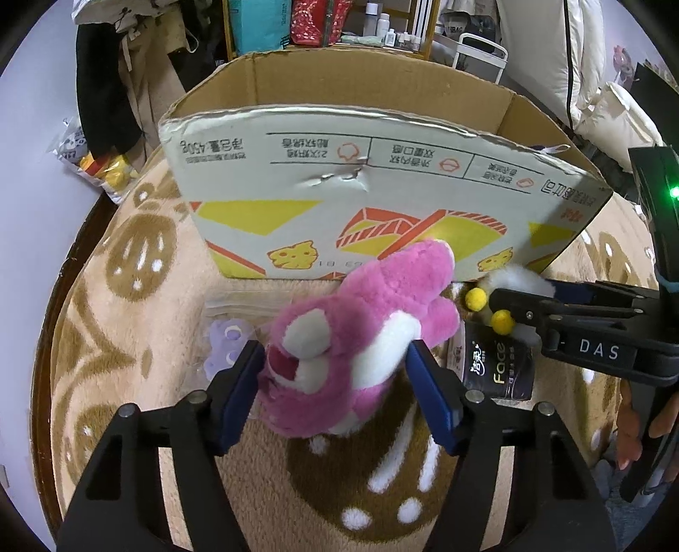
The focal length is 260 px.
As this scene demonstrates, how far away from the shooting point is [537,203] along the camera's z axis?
10.1 centimetres

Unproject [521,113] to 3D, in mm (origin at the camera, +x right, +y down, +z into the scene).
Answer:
(168, -148, 157)

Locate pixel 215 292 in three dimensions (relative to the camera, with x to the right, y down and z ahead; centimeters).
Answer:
(-8.3, 1.1, 16.7)

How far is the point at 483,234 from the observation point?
0.12 metres

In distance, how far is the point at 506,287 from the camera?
0.15 meters

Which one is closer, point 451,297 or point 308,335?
point 308,335

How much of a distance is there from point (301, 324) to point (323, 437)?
0.262 ft

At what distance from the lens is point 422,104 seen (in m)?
0.18

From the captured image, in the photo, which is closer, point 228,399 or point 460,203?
point 228,399

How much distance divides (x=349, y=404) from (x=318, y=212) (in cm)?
8.4

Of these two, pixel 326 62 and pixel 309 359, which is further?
pixel 326 62

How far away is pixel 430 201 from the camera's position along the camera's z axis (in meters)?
0.11

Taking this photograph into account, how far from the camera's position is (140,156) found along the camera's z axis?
2.114ft

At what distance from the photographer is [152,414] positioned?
0.198ft

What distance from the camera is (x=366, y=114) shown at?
7.0cm

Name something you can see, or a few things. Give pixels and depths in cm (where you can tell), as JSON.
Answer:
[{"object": "clear bag", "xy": [225, 344]}, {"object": "cardboard box", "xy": [382, 187], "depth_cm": 9.9}, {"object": "pink plush bear", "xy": [352, 340], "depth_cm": 9.7}]

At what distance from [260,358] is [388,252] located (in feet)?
0.28

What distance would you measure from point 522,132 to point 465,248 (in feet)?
0.49
